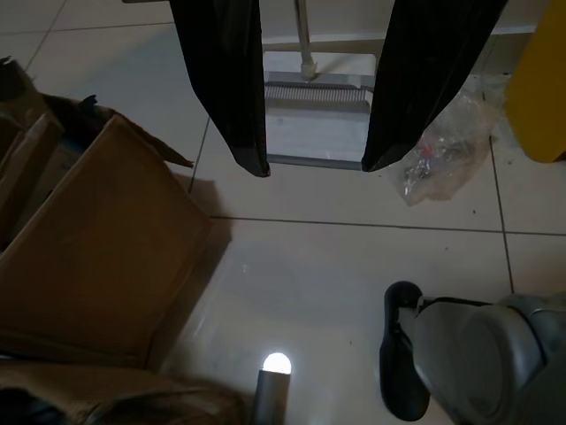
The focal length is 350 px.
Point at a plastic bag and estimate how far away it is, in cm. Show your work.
Position in the image: (451, 150)
Opposite edges: (404, 199), (491, 106)
Size in pixels = √((491 − 404)² + (199 − 106)²) = 127 px
Real size ≈ 20.6 cm
Distance = focal length × real size / size in pixels = 350 × 20.6 / 127 = 56.8 cm
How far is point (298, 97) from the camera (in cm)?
65.2
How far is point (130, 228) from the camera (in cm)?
40.3
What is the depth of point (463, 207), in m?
0.591
